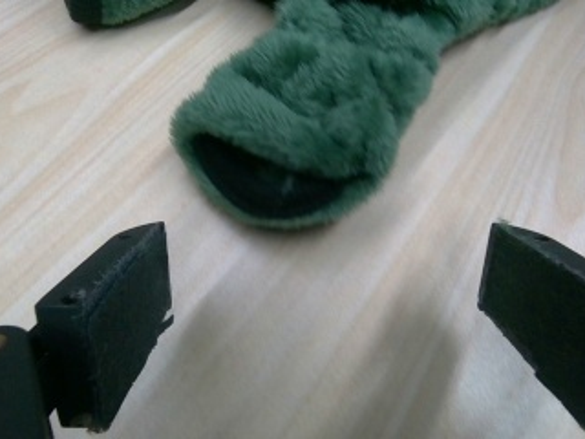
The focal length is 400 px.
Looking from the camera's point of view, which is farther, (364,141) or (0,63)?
(0,63)

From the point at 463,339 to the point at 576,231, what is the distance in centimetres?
5.4

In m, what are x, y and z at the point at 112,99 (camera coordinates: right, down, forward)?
(-0.068, -0.045, 0.149)

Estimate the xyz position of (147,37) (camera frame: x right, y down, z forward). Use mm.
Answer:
(-61, -76, 164)

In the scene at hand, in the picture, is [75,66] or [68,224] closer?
[68,224]

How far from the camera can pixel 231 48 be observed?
161 mm

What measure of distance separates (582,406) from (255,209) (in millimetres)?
85

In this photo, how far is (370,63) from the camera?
0.118 metres

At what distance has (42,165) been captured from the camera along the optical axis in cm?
13.6

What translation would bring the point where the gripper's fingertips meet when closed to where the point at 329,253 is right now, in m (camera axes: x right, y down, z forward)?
(0.002, 0.003, 0.009)

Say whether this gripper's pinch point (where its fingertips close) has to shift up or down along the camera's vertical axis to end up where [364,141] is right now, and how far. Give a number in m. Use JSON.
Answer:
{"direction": "up", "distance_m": 0.028}

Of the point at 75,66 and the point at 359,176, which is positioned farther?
the point at 75,66

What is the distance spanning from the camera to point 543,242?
7.7cm

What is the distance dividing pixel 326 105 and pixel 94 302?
80 millimetres

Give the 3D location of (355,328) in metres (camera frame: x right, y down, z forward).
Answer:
(0.018, 0.031, 0.112)

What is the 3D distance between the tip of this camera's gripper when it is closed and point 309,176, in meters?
0.020

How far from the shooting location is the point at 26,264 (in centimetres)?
12.0

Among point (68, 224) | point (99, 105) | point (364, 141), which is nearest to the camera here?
point (364, 141)

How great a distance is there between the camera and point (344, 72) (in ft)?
0.376

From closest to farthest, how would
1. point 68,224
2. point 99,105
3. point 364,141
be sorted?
point 364,141
point 68,224
point 99,105

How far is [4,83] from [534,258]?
18.7cm

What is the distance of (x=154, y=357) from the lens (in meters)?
0.109

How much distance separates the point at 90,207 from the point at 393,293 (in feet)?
0.328

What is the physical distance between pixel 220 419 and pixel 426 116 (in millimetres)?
121

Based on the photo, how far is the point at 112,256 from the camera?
0.073 metres

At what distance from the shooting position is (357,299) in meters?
0.116

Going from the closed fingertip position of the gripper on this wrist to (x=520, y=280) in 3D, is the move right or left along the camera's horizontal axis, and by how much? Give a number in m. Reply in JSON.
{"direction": "right", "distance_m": 0.036}
